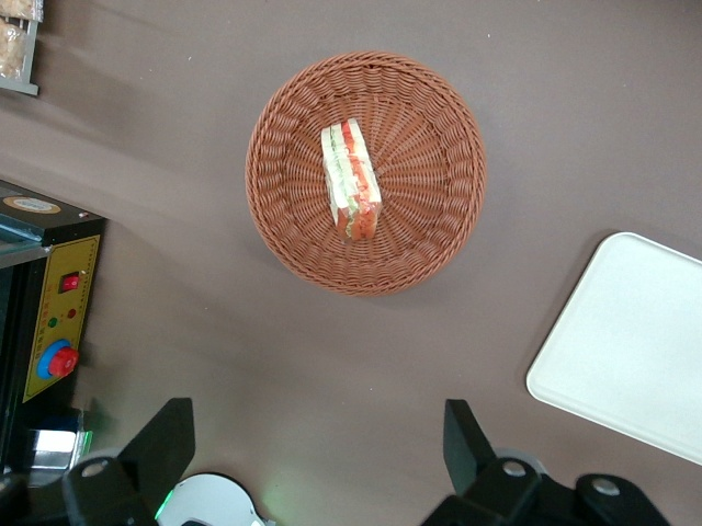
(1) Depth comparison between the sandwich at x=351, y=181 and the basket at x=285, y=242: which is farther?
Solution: The basket.
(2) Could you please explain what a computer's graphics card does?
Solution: A graphics card processes and produces the images shown on a computer's display.
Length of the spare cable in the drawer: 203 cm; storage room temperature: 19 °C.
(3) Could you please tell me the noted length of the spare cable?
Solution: 203 cm
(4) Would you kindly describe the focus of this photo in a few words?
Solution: Mostly sharp and clear
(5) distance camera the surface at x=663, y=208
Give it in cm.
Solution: 54.7 cm.
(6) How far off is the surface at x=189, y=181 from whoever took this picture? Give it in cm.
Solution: 59.1 cm.
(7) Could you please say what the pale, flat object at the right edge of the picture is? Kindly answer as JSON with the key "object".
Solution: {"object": "tray"}
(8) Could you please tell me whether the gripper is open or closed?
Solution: The gripper is open, with its two fingers spread apart.
